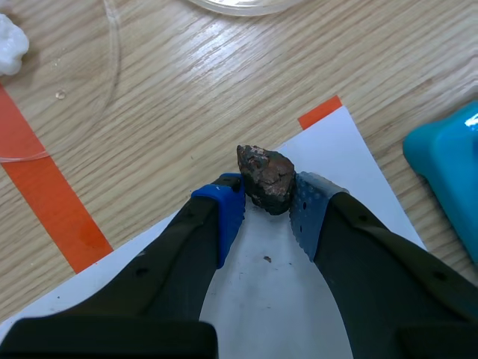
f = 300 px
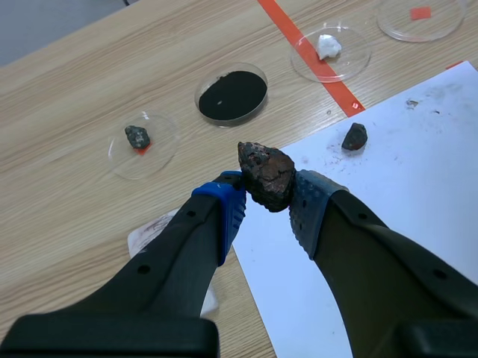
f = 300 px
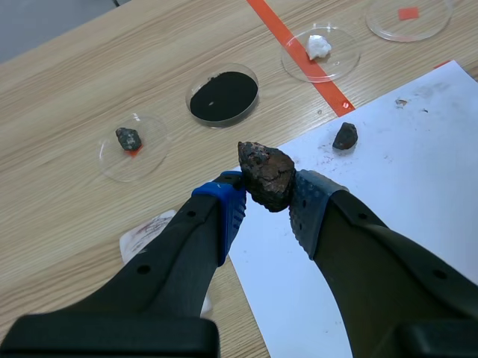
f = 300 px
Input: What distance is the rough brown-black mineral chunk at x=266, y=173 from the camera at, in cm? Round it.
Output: 13
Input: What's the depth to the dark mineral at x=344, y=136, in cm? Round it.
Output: 28
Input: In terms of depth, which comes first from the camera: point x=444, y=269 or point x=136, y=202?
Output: point x=444, y=269
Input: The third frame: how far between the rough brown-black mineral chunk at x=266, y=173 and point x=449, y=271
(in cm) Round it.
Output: 8
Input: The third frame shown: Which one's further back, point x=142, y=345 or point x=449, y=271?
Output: point x=449, y=271
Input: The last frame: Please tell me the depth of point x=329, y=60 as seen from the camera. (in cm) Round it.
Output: 35
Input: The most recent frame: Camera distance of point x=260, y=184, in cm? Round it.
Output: 13
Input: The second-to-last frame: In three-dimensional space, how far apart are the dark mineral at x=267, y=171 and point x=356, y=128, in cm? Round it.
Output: 18
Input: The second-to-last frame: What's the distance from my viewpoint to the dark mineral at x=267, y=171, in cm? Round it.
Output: 13
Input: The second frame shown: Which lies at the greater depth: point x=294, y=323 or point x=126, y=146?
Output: point x=126, y=146
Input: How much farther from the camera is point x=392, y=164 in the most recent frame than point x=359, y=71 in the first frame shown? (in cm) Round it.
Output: 15
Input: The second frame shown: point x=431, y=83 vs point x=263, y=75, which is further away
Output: point x=263, y=75
